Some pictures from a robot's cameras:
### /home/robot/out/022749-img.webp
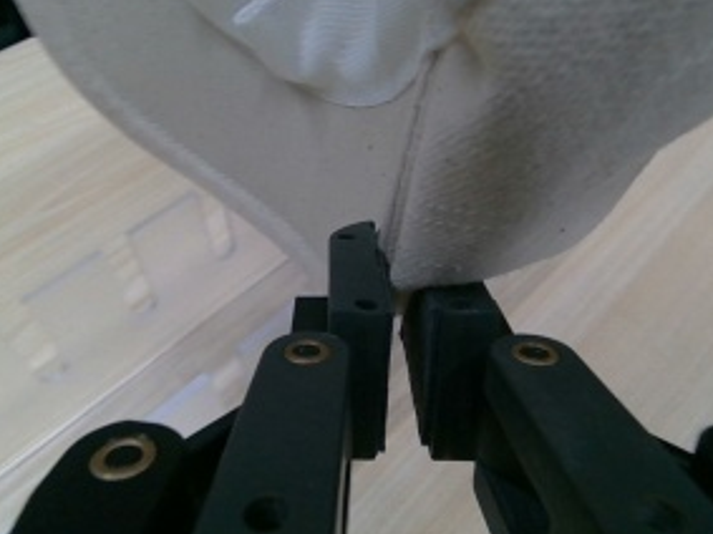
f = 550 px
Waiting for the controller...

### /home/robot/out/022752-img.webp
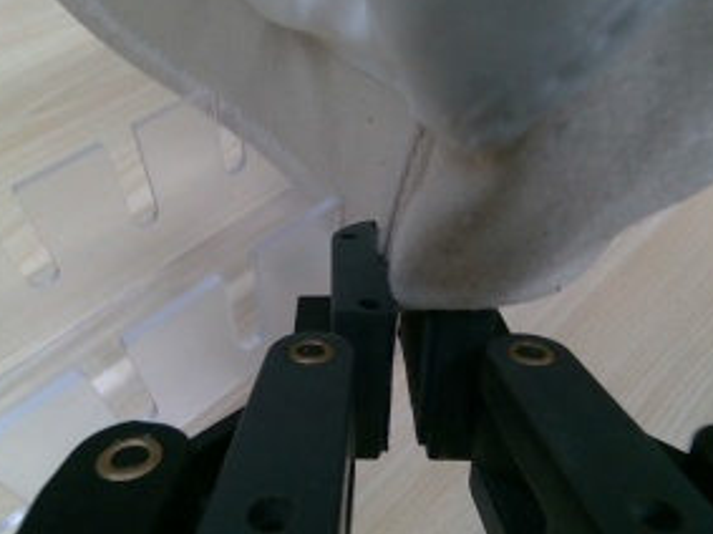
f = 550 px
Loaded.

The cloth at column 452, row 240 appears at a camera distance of 8.1 cm.
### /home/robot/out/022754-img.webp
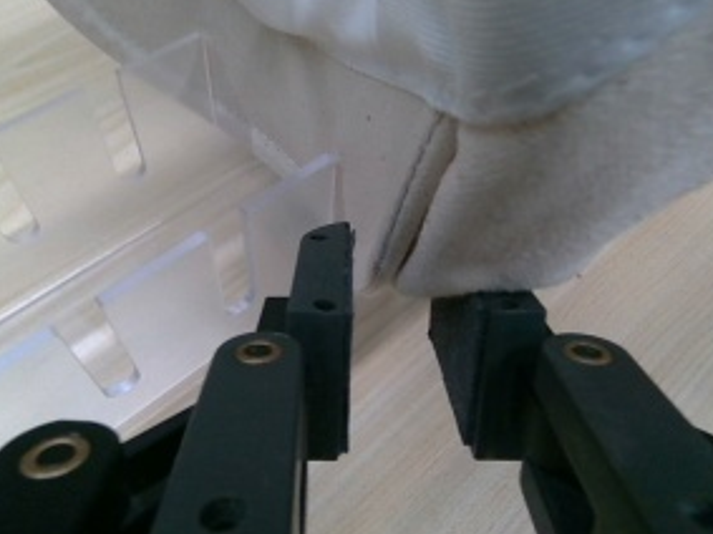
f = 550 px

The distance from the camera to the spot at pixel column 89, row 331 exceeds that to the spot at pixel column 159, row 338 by 4.2 cm.
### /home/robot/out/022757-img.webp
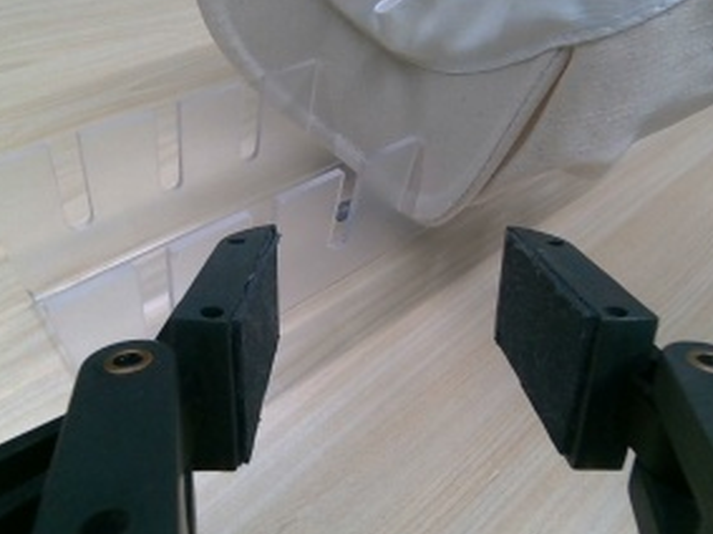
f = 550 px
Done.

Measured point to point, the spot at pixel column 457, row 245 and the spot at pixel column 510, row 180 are 11.0 cm apart.
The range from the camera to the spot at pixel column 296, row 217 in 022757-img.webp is 19.1 cm.
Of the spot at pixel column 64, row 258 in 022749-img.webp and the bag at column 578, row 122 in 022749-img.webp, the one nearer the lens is the bag at column 578, row 122 in 022749-img.webp.
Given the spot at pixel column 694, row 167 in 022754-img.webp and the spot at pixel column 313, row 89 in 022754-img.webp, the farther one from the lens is the spot at pixel column 313, row 89 in 022754-img.webp.
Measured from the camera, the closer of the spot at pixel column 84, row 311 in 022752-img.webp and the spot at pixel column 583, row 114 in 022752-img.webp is the spot at pixel column 583, row 114 in 022752-img.webp.
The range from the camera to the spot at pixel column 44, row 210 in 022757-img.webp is 19.6 cm.
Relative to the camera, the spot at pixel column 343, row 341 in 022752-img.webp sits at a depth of 8.0 cm.
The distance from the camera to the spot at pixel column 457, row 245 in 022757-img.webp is 27.3 cm.
